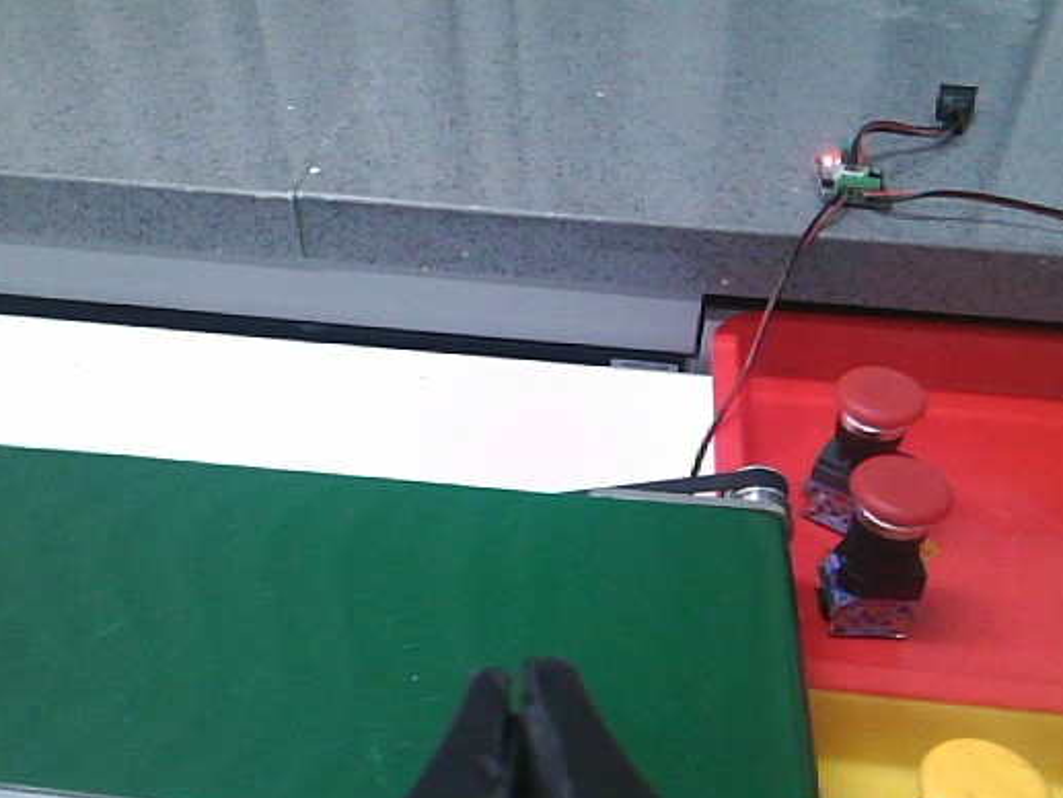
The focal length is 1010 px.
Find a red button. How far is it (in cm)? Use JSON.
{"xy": [885, 400], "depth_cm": 43.5}
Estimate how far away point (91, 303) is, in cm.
61.7
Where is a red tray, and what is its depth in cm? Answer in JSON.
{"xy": [1049, 424], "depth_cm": 54.4}
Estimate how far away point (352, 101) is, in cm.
62.8
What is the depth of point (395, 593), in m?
0.36
